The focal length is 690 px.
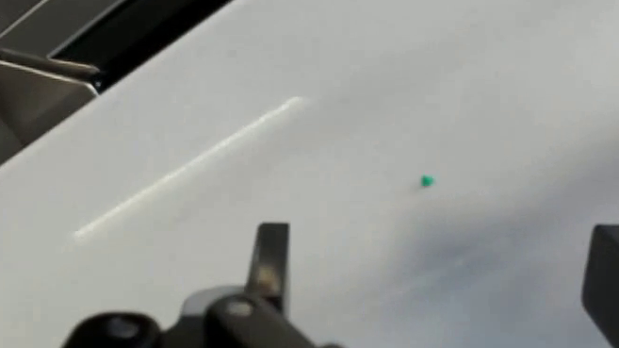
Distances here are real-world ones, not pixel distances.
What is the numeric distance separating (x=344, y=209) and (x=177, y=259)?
0.207 feet

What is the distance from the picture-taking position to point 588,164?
8.46 inches

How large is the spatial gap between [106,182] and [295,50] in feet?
0.264

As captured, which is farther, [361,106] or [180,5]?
[180,5]

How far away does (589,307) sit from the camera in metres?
0.161

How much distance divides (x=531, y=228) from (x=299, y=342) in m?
0.141

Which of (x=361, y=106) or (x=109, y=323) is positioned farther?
(x=361, y=106)

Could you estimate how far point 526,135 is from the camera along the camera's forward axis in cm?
21.4

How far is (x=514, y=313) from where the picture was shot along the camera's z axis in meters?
0.236

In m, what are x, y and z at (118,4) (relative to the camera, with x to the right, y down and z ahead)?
(-0.074, -0.065, 0.269)

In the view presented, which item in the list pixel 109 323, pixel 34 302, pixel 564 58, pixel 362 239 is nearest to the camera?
pixel 109 323

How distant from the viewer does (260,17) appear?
0.694 feet

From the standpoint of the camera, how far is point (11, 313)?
0.861 feet

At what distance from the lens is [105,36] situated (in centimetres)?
27.4

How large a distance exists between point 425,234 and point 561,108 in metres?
0.058

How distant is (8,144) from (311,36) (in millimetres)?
1174

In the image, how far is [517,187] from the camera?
0.220 meters

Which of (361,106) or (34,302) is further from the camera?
(34,302)

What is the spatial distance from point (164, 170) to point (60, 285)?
0.064 meters

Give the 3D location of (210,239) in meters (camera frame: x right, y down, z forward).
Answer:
(-0.034, 0.023, 0.240)

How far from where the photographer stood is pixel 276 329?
11.3 cm

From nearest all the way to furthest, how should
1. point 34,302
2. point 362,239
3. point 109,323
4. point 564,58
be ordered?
point 109,323 < point 564,58 < point 362,239 < point 34,302

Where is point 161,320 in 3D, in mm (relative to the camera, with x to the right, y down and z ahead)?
(-55, 54, 255)
